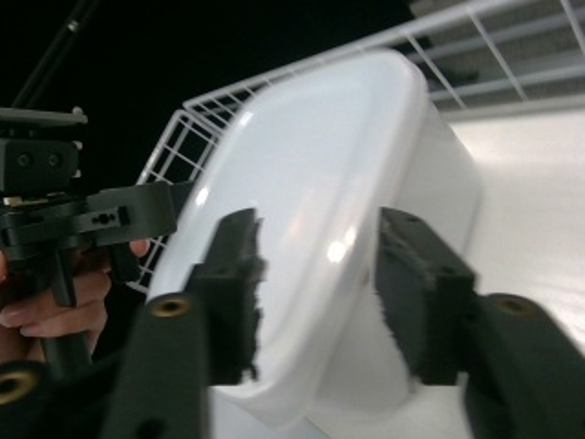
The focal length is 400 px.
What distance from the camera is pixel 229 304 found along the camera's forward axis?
7.3cm

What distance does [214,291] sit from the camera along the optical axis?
73 mm

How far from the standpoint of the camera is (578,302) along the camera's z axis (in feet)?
0.406

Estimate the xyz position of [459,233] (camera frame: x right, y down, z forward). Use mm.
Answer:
(64, 5, 153)

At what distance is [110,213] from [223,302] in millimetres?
110

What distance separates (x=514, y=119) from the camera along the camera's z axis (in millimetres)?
167

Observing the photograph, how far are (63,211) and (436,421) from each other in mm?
166

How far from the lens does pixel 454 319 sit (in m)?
0.069

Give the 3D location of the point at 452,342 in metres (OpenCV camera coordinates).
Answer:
(0.028, 0.022, 0.070)

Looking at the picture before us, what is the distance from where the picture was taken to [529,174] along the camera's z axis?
0.499ft

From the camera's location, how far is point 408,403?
0.478ft

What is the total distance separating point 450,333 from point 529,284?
0.276 ft

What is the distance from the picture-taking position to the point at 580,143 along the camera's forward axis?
0.471 ft

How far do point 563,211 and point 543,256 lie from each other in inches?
0.69

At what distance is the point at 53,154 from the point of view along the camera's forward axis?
0.787 feet

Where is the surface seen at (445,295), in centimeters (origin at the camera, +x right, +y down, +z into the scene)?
(2.6, 1.3, 6.9)

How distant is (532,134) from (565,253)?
0.171 ft
